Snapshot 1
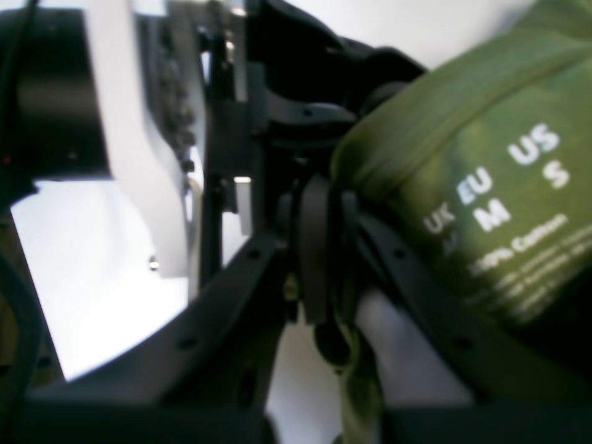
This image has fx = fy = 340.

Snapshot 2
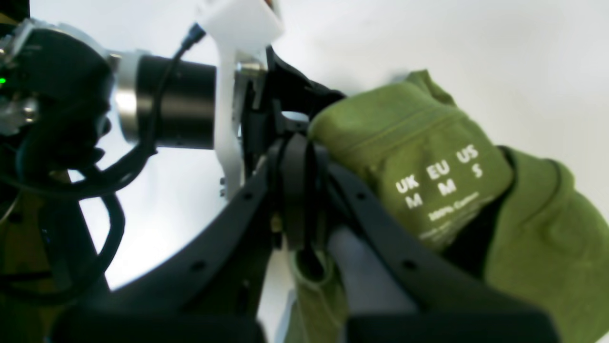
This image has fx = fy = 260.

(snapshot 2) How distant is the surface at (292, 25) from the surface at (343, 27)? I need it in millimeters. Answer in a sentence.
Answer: The straight-line distance between the surface at (343, 27) and the surface at (292, 25) is 55 millimeters.
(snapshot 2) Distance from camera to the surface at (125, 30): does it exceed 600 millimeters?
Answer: No.
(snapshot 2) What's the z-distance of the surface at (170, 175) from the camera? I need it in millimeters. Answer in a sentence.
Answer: The distance from the camera to the surface at (170, 175) comes out to 277 millimeters.
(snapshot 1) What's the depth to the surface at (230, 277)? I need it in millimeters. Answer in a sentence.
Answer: The photo places the surface at (230, 277) at a depth of 76 millimeters.
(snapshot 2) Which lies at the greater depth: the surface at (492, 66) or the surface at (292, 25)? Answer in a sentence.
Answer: Comparing how far the surface at (492, 66) and the surface at (292, 25) are from the camera, the farther is the surface at (292, 25).
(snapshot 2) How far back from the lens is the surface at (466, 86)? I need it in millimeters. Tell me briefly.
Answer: The surface at (466, 86) sits 216 millimeters from the camera.
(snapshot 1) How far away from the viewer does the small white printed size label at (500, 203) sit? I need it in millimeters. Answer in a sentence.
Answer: Along the camera's viewing axis, the small white printed size label at (500, 203) is 90 millimeters out.
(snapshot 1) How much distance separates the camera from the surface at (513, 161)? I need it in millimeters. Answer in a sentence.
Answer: From the lens, the surface at (513, 161) is about 90 millimeters away.
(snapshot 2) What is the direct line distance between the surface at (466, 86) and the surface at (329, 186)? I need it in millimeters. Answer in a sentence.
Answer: Between the surface at (466, 86) and the surface at (329, 186), the distance is 193 millimeters.
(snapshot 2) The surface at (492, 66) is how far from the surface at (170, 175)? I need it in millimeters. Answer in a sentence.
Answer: The estimated distance from the surface at (492, 66) to the surface at (170, 175) is 317 millimeters.
